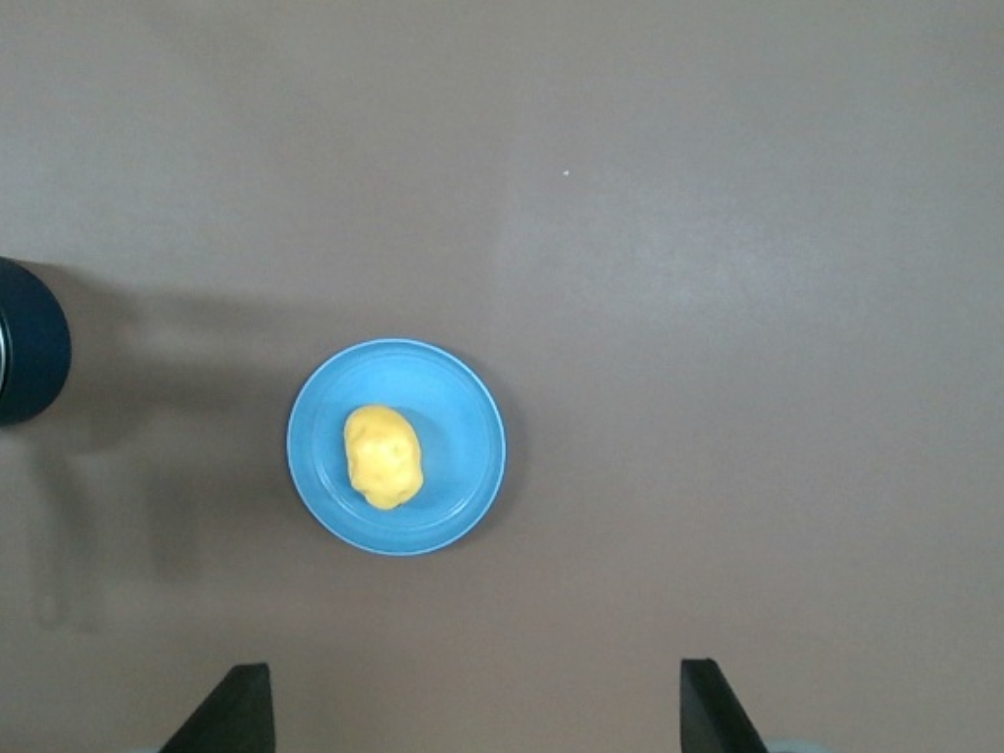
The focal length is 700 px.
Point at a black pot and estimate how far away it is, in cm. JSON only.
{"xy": [8, 341], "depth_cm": 56.0}
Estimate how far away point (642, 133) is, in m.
0.59
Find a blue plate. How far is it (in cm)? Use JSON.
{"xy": [456, 499], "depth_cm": 64.1}
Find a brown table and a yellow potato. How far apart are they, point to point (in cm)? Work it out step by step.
Brown table: at (752, 257), depth ≈ 60.7 cm
Yellow potato: at (384, 456), depth ≈ 59.3 cm
Offset in the image plane ≈ 36.3 cm
Depth offset = 60.7 - 59.3 = 1.4 cm
Straight-line distance = √(offset in the image plane² + depth offset²) = √(36.3² + 1.4²) = 36.3 cm
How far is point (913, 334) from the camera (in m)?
0.61
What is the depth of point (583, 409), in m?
0.63
